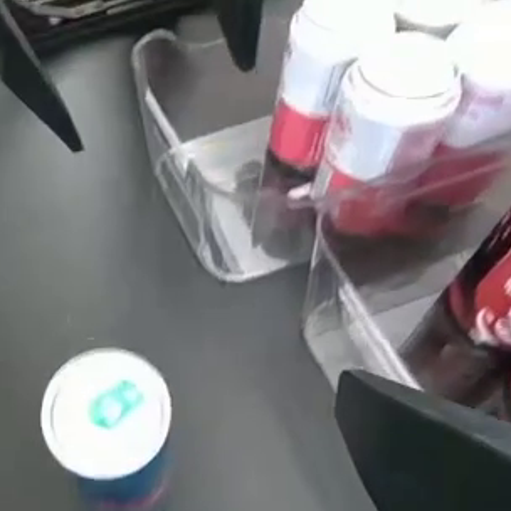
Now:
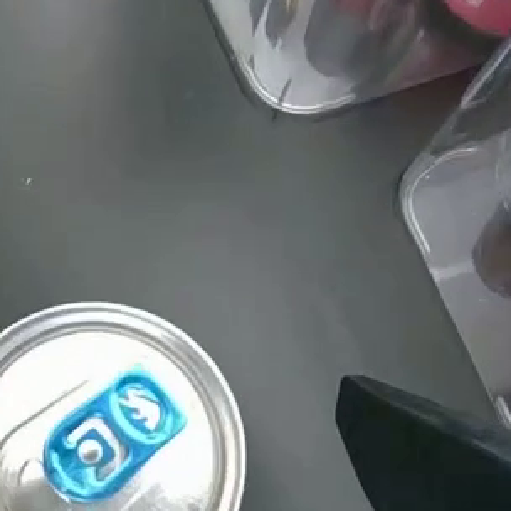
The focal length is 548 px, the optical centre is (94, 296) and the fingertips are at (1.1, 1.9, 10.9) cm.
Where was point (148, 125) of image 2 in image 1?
[145, 289]
